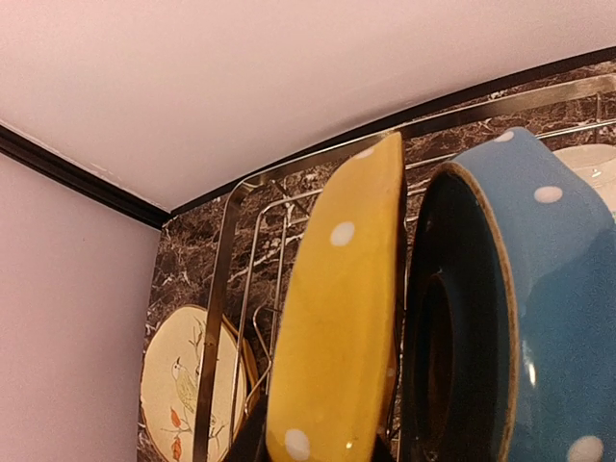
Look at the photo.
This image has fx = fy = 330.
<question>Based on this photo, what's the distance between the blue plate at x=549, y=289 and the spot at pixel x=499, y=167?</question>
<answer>A string stretched from the blue plate at x=549, y=289 to the spot at pixel x=499, y=167 would measure 1.6 inches.</answer>
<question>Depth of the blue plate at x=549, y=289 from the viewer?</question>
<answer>From the lens, the blue plate at x=549, y=289 is about 2.1 inches away.</answer>
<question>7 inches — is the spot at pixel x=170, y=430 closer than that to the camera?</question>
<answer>No</answer>
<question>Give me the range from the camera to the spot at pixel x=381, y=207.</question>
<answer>From the lens, the spot at pixel x=381, y=207 is about 2.9 inches away.</answer>
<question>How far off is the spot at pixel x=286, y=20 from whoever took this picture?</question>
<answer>The camera sees the spot at pixel x=286, y=20 at a depth of 10.3 inches.</answer>
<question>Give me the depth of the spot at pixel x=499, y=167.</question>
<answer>From the viewpoint of this photo, the spot at pixel x=499, y=167 is 3.1 inches away.</answer>
